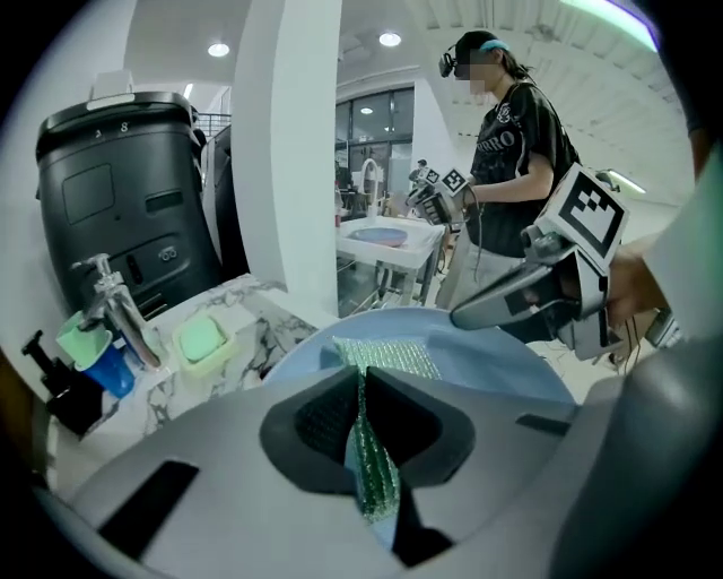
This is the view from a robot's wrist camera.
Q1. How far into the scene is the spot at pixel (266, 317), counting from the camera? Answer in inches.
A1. 11

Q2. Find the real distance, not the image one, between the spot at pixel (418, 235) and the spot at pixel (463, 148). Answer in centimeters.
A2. 463

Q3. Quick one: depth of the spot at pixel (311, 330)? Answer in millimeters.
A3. 208

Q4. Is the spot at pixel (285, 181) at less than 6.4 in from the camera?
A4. no

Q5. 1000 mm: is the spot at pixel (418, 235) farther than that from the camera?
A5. no

